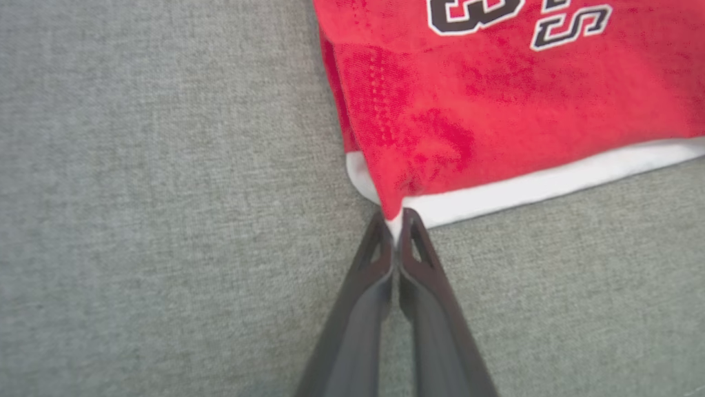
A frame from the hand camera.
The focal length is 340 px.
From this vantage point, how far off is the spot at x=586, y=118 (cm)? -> 10.3 centimeters
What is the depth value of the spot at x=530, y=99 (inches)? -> 4.1 inches
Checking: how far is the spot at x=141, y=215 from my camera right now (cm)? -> 9.6 centimeters
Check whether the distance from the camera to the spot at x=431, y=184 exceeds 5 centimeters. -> yes
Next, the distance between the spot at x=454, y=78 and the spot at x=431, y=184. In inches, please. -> 1.4 inches
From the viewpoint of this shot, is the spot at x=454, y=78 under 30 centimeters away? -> yes
